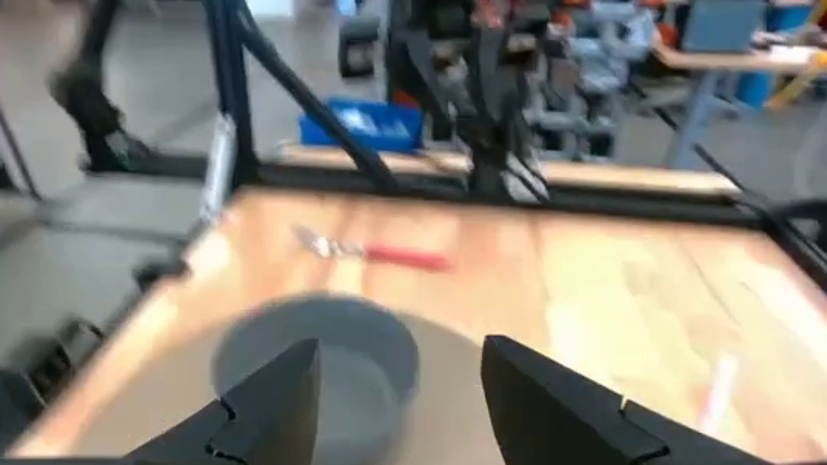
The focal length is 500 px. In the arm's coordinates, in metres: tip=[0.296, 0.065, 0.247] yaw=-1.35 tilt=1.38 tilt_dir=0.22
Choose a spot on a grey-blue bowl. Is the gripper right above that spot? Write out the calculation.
Grey-blue bowl: at (368, 350)
Going straight down, the gripper lands: below the image
Offset right in the image: about 0.000 m
Offset up in the image: about 0.270 m
Image right, in the arm's axes = (cos(yaw), sin(yaw)) = (cos(-1.35), sin(-1.35)) = (0.219, -0.976)
Image up, in the arm's axes = (-sin(yaw), cos(yaw)) = (0.976, 0.219)
Move = offset right * image right + offset up * image up = 0.000 * (0.219, -0.976) + 0.270 * (0.976, 0.219) = (0.264, 0.059) m
New position = tip + move = (0.296, 0.065) + (0.264, 0.059) = (0.560, 0.124) m
Distance to move = sqrt(0.264^2 + 0.059^2) = 0.271 m
Lined up (within 0.02 m)? 0.271 >= 0.02, so no
